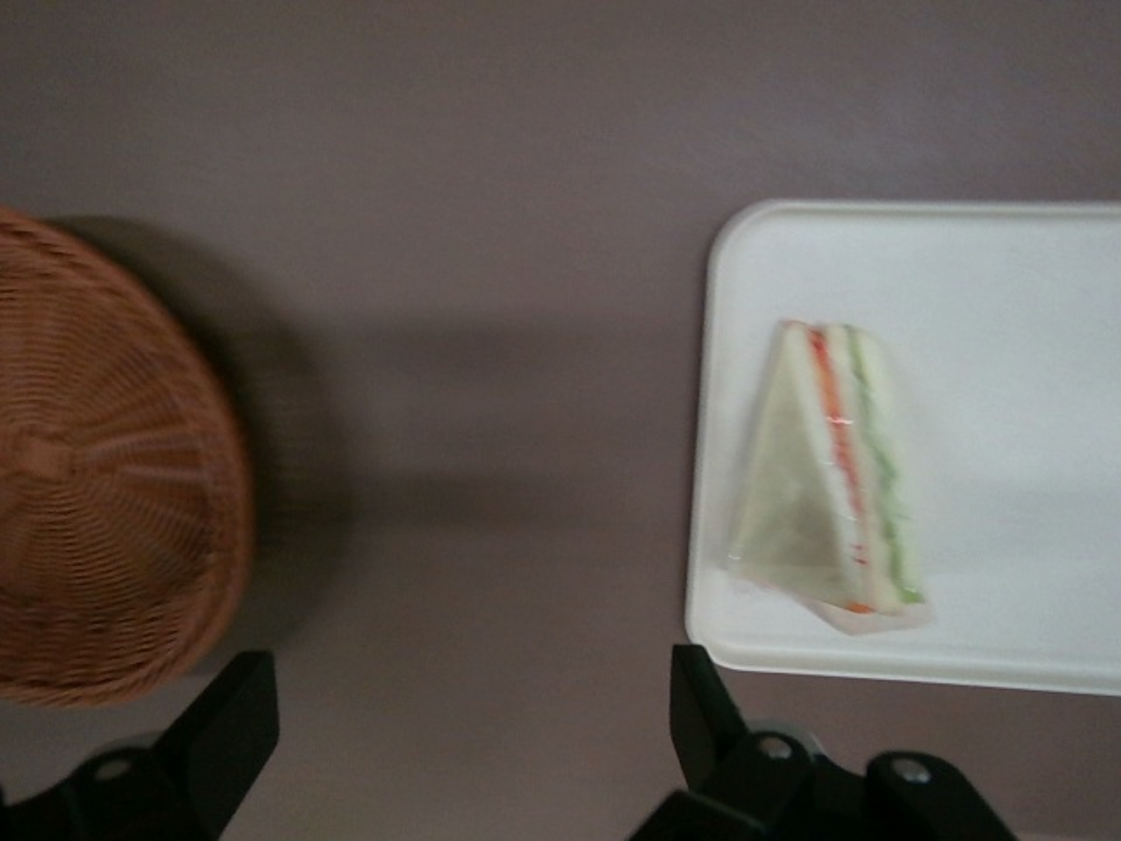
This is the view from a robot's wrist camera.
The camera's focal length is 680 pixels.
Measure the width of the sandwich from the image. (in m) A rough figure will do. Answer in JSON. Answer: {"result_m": 0.09}
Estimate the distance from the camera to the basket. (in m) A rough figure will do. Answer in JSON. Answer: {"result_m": 0.41}
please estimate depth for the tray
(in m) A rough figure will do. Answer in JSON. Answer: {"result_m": 0.35}
